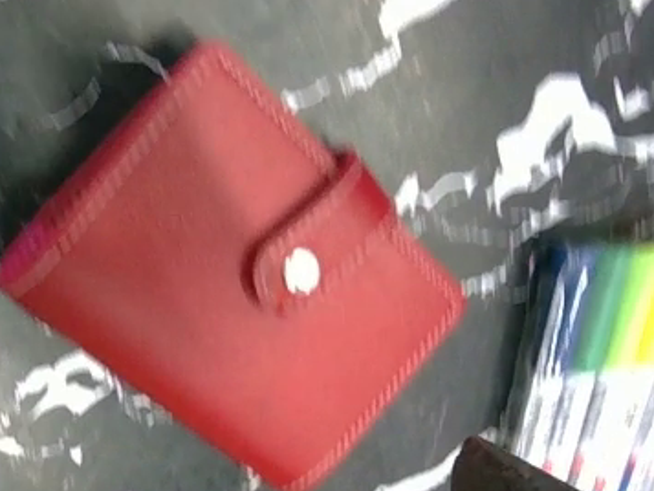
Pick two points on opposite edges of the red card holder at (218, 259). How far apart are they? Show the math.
True span: about 7.7 cm
Opposite edges: (142, 391), (344, 154)
Span in pixels = sqrt((344 - 142)^2 + (391 - 154)^2) = 311 px
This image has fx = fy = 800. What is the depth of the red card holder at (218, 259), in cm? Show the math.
Depth = focal length * true span / span in pixels = 800 * 7.7 / 311 = 19.8 cm
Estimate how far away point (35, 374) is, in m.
0.207
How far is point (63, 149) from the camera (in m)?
0.184
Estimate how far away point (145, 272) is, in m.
0.182
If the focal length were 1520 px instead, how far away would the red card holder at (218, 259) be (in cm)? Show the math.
Depth = focal length * true span / span in pixels = 1520 * 7.7 / 311 = 37.6 cm
